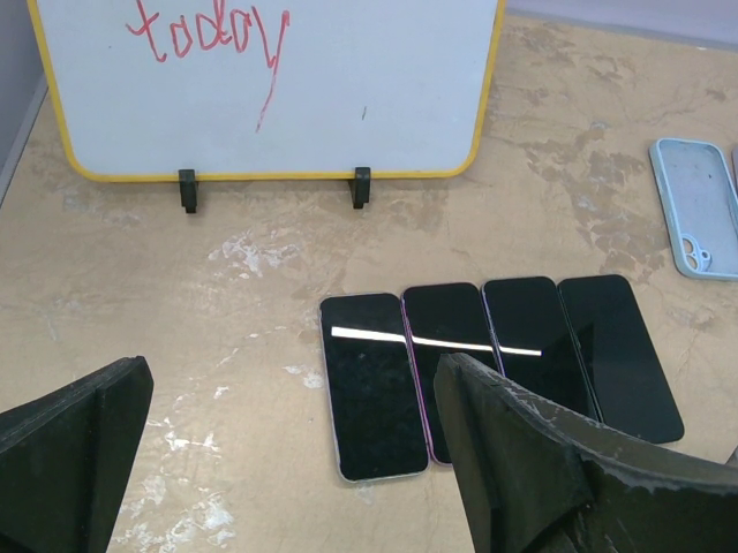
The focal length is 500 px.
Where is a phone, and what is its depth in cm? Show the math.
Position in the image: (376, 414)
Endpoints: (360, 295), (386, 477)
Size in pixels = sqrt((386 - 360)^2 + (477 - 295)^2) = 184 px
Real size ≈ 14.3 cm
Distance = focal length * real size / size in pixels = 500 * 14.3 / 184 = 38.9 cm
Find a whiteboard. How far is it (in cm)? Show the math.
Position in the image: (233, 89)
Endpoints: (51, 91), (488, 91)
Size in pixels = 488 - 51 = 437 px
Real size ≈ 34.5 cm
Distance = focal length * real size / size in pixels = 500 * 34.5 / 437 = 39.5 cm
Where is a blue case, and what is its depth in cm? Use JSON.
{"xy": [712, 247], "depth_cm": 47.0}
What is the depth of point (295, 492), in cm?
36.5
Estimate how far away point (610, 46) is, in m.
0.558
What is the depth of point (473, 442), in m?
0.122
